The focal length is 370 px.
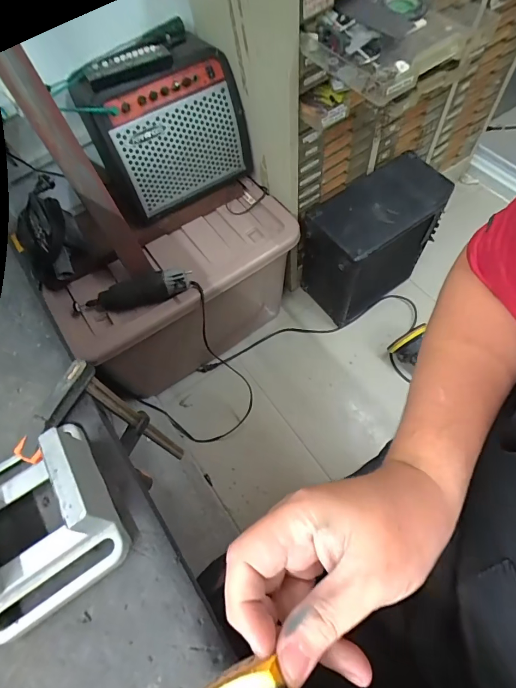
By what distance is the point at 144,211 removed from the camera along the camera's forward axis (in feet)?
2.838

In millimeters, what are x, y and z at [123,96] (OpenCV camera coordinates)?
(-263, -486, 734)

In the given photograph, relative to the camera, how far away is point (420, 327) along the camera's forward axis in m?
0.991

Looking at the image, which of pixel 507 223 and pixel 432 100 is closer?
pixel 507 223

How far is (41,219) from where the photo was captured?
0.770m

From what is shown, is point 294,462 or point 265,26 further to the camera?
point 294,462

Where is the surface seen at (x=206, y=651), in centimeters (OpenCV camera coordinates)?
(-3.2, 19.0, 23.1)

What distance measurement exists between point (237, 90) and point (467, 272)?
0.711m

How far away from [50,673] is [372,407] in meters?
0.923

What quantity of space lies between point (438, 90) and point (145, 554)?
1.103 metres

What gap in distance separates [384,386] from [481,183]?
86.5 cm

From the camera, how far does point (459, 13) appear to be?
728 mm

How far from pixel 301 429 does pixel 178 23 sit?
38.68 inches

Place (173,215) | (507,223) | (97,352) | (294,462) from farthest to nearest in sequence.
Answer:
1. (294,462)
2. (173,215)
3. (97,352)
4. (507,223)

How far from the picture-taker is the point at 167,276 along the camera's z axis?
78.3 cm

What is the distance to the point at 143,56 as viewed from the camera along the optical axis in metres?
0.712

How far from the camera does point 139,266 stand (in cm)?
80.1

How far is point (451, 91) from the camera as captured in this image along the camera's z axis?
3.010 ft

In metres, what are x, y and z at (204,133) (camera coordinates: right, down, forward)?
(-0.118, -0.463, 0.823)

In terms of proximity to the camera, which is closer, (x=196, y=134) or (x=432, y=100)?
(x=196, y=134)

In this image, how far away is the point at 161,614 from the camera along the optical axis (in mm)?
242

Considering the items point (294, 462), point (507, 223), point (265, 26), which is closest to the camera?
point (507, 223)

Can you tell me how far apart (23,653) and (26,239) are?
76.2 centimetres
